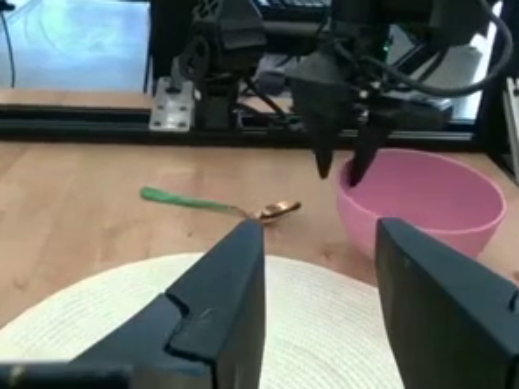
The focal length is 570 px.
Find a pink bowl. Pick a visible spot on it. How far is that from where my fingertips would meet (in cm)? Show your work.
Where the fingertips would meet: at (317, 239), depth ≈ 11.0 cm
Pink bowl: at (421, 188), depth ≈ 57.0 cm
Forward = object depth - fingertip depth = 57.0 - 11.0 = 46.0 cm
Right of the fingertips ≈ 14.7 cm
Down from the fingertips ≈ 3.0 cm
Total distance = sqrt(forward^2 + right^2 + down^2) = sqrt(46.0^2 + 14.7^2 + 3.0^2) = 48.4 cm
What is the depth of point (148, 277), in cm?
47.2
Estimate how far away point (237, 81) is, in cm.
69.8
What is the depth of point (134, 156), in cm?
67.1
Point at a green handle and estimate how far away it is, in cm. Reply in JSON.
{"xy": [156, 195], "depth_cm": 59.3}
